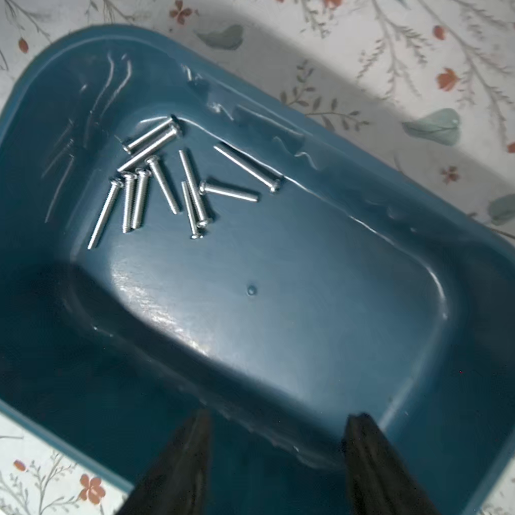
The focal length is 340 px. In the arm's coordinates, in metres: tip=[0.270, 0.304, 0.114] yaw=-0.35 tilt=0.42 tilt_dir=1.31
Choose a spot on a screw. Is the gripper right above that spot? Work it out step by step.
Screw: at (116, 183)
Spot straight below the gripper: (293, 320)
Offset right in the picture ≈ -0.102 m
Offset up in the picture ≈ 0.075 m
Picture right, in the arm's axes = (cos(yaw), sin(yaw)) = (cos(-0.35), sin(-0.35)) = (0.939, -0.343)
Picture up, in the arm's axes = (-sin(yaw), cos(yaw)) = (0.343, 0.939)
Move = offset right · picture right + offset up · picture up = -0.102 · (0.939, -0.343) + 0.075 · (0.343, 0.939) = (-0.070, 0.105) m
Target = tip + move = (0.270, 0.304) + (-0.070, 0.105) = (0.200, 0.409) m
Distance to move = √((-0.070)² + 0.105²) = 0.126 m
Lined up (within 0.02 m)? 0.126 ≥ 0.02, so no
